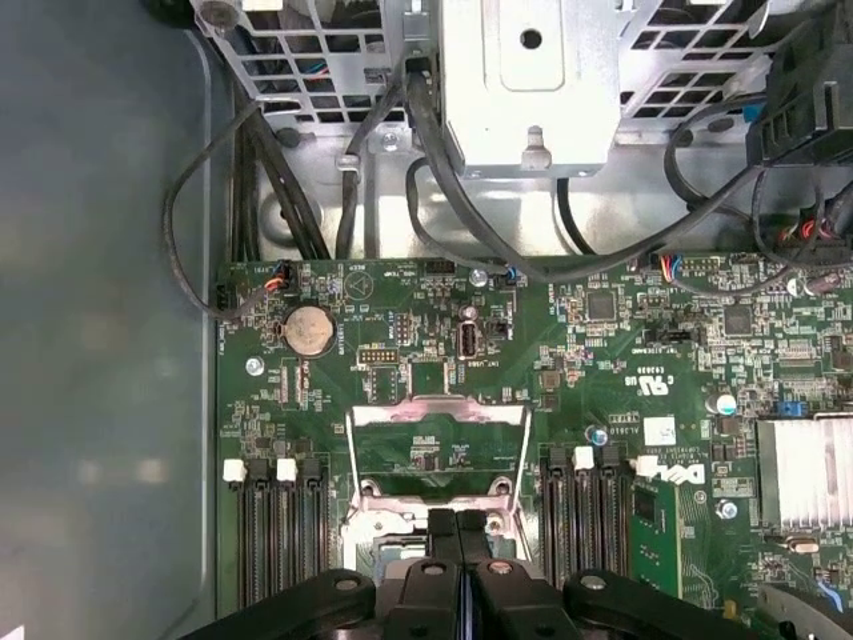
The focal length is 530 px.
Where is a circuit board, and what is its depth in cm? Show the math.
Position in the image: (428, 383)
Edges: (217, 436), (758, 447)
Span in pixels = √((758 − 217)² + (447 − 436)²) = 541 px
Real span ≈ 22.6 cm
Distance from the camera = focal length × real span ÷ span in pixels = 530 × 22.6 ÷ 541 = 22.1 cm
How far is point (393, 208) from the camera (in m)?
0.24
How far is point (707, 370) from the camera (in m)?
0.22
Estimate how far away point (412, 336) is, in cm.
22.2
